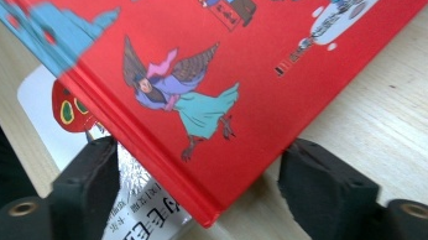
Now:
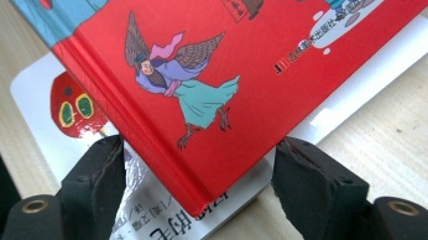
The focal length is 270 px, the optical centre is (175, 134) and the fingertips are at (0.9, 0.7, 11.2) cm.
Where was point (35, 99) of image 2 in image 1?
[39, 100]
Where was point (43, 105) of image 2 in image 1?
[46, 106]
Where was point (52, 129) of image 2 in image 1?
[54, 126]
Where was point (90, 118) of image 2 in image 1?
[88, 113]
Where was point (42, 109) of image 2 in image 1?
[45, 109]
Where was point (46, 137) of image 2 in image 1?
[50, 134]
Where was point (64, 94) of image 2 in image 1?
[64, 94]
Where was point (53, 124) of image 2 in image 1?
[55, 122]
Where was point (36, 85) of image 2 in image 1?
[40, 88]
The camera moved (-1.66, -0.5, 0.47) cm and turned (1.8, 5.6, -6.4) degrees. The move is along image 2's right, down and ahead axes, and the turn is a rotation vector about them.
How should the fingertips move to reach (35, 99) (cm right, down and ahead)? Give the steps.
Same point in image 1: (39, 100)
Lens distortion: small
Without the rotation = (39, 100) rotated by (-1.8, -5.6, 6.4) degrees = (9, 90)
Shift in x = 9 − 35 = -26 px
Pixels from centre = 9 − 175 = -166 px
Depth = (focal length × move right − pixels from centre × move ahead) / shift = (270 × (-1.66) − (-166) × 0.47) / (-26) = (-448.2 − (-78.02)) / (-26) = -370.18 / (-26) = 14.2 cm
Right of the camera = (x − centre x) × depth / focal length = (35 − 175) × 14.2 / 270 = -7.4 cm
Down from the camera = (y − centre y) × depth / focal length = (99 − 134) × 14.2 / 270 = -1.8 cm
Offset = (right, down, depth) − fingertips = (-7.4, -1.8, 14.2) − (0.9, 0.7, 11.2) = (-8.3, -2.5, 3.0) cm
Between the fingers? no
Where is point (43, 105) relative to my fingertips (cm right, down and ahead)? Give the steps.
Same point in image 1: (46, 106)
Lens distortion: small
Without the rotation = (46, 106) rotated by (-1.8, -5.6, 6.4) degrees = (16, 97)
Shift in x = 16 − 43 = -27 px
Pixels from centre = 16 − 175 = -159 px
Depth = (focal length × move right − pixels from centre × move ahead) / shift = (270 × (-1.66) − (-159) × 0.47) / (-27) = (-448.2 − (-74.73)) / (-27) = -373.47 / (-27) = 13.8 cm
Right of the camera = (x − centre x) × depth / focal length = (43 − 175) × 13.8 / 270 = -6.7 cm
Down from the camera = (y − centre y) × depth / focal length = (105 − 134) × 13.8 / 270 = -1.5 cm
Offset = (right, down, depth) − fingertips = (-6.7, -1.5, 13.8) − (0.9, 0.7, 11.2) = (-7.6, -2.2, 2.6) cm
Between the fingers? no
